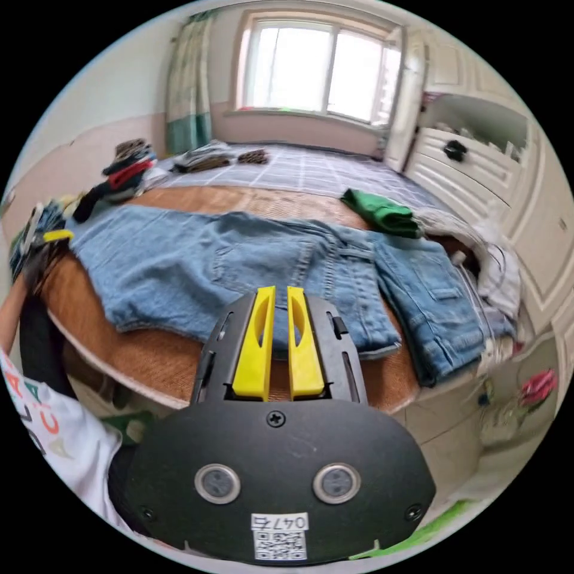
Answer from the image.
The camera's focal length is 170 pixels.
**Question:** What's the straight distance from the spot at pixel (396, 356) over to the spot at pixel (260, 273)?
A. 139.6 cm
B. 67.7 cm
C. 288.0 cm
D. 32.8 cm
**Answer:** D

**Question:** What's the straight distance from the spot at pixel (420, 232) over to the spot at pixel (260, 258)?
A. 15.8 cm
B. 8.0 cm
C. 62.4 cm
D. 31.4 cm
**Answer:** C

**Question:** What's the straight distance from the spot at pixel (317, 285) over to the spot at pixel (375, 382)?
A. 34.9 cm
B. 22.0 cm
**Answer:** B

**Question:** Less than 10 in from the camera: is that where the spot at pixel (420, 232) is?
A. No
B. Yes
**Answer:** A

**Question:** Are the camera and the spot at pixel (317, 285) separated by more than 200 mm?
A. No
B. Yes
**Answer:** B

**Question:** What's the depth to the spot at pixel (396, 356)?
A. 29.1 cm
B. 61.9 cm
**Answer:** A

